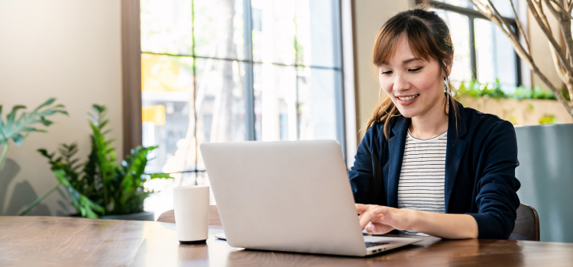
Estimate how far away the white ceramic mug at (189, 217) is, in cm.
93.3
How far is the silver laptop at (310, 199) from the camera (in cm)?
75.2
